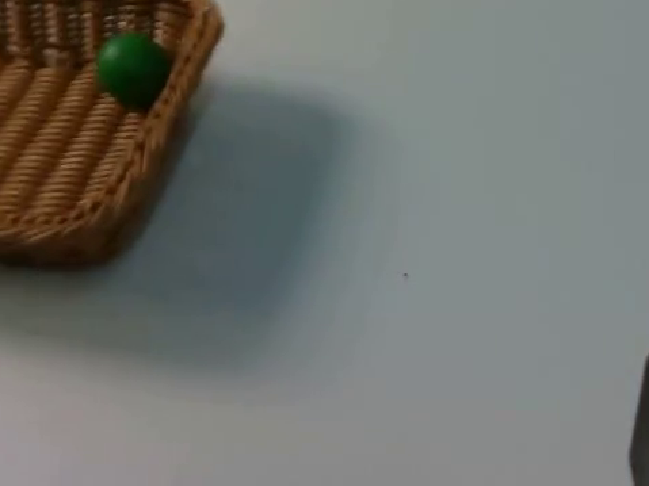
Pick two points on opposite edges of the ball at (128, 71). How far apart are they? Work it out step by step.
Physical size ~ 4.1 cm
Endpoints: (112, 95), (152, 40)
Size in the image = sqrt((152 - 112)**2 + (95 - 40)**2) = 68 px
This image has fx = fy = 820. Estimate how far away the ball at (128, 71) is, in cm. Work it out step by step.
Distance from the camera = focal length * physical size / size in the image = 820 * 4.1 / 68 = 49.4 cm
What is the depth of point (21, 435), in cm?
39.8
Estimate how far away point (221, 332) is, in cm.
43.6
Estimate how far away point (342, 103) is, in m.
0.551
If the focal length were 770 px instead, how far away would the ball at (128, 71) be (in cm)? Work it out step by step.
Distance from the camera = focal length * physical size / size in the image = 770 * 4.1 / 68 = 46.4 cm
